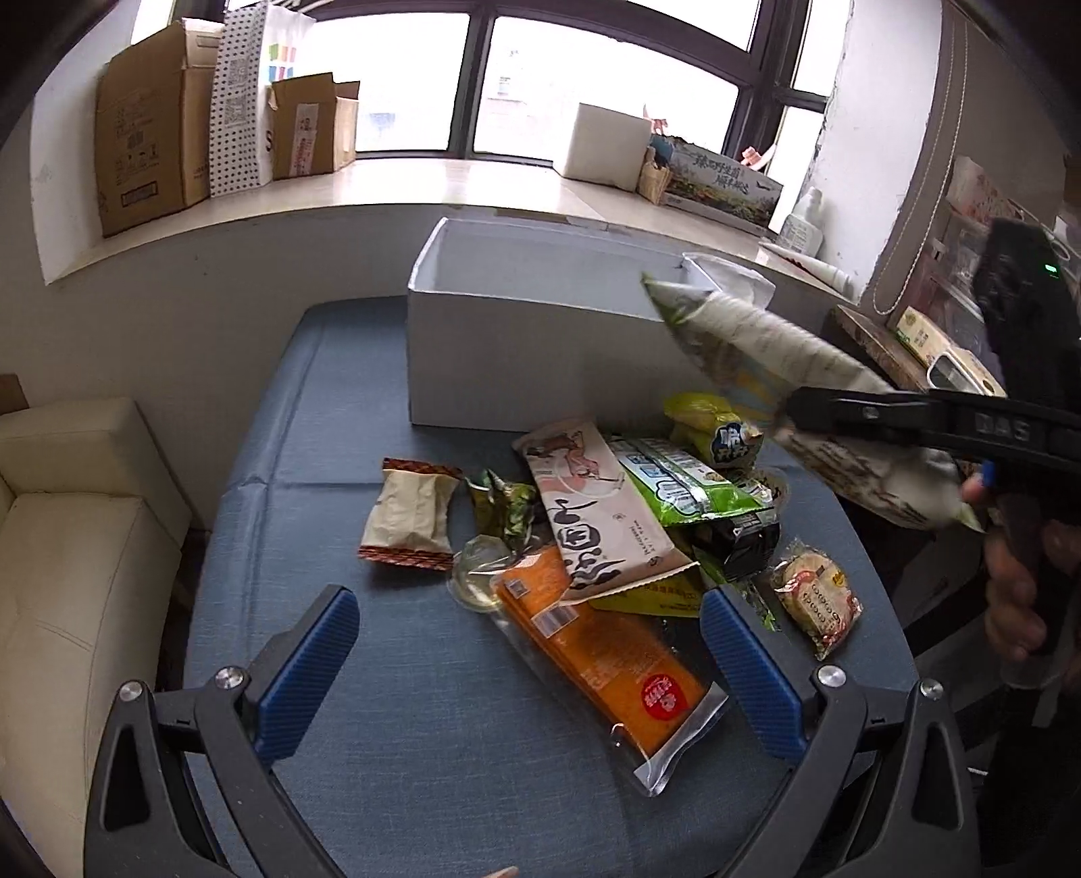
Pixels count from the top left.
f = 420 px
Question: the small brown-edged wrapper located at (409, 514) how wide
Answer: 5.0cm

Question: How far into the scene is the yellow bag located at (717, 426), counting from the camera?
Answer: 29.2cm

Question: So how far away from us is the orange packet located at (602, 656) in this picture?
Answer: 19.5cm

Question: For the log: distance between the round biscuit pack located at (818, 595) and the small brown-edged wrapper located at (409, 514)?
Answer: 30.8cm

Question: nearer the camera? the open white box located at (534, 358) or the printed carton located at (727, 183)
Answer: the open white box

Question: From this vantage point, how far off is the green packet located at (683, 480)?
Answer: 24.8cm

